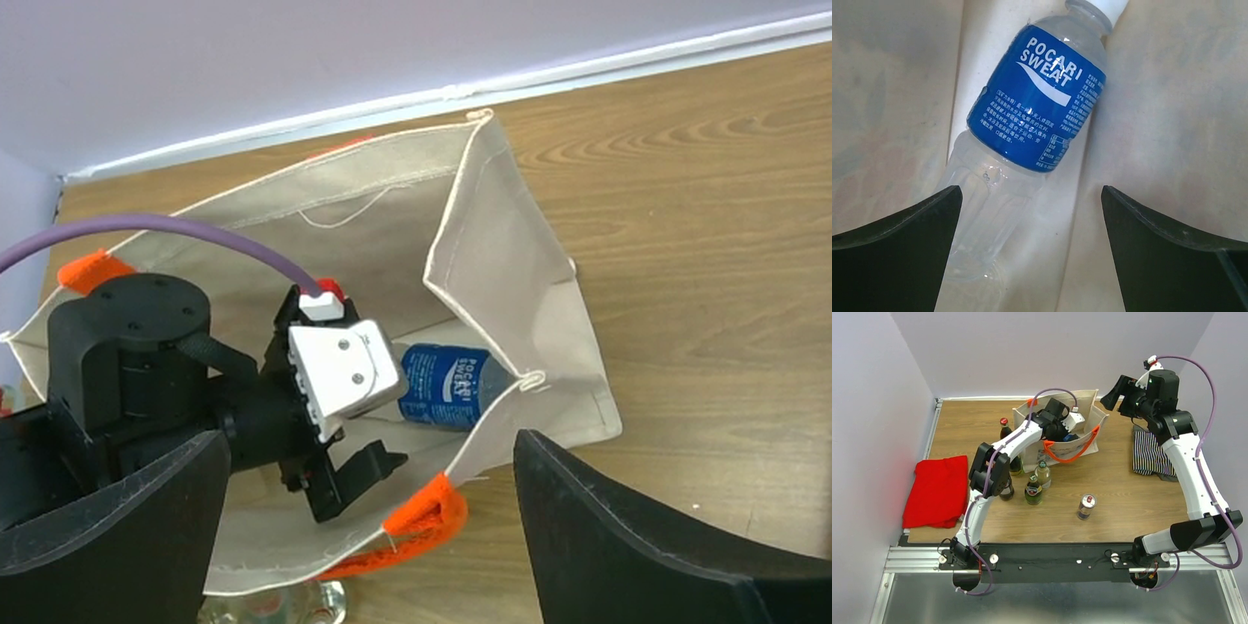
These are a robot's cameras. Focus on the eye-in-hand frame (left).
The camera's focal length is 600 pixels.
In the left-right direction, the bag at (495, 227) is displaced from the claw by 2.4 in to the right.
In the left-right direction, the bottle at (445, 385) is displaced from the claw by 1.9 in to the right.
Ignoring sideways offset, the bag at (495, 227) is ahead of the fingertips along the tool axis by 6.6 in.
